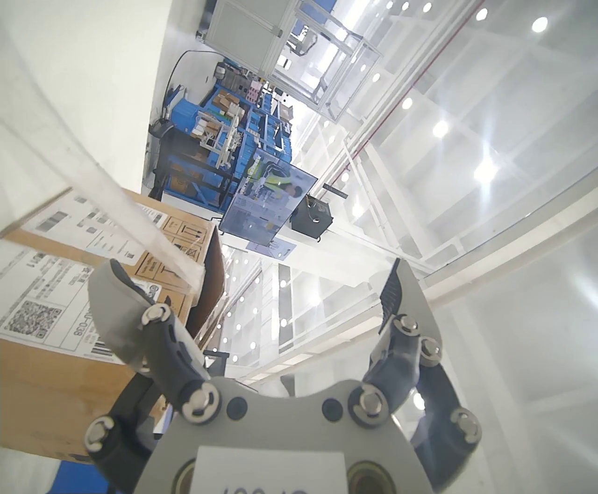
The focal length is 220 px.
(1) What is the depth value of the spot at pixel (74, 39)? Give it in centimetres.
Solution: 18.3 cm
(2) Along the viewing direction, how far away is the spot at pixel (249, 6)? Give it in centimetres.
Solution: 201.3 cm
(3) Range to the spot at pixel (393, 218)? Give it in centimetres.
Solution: 423.8 cm
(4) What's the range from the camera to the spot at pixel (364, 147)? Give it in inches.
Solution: 203.1 in
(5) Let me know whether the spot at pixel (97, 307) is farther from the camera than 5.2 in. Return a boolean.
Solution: false
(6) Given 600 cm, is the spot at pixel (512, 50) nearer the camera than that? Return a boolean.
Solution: true
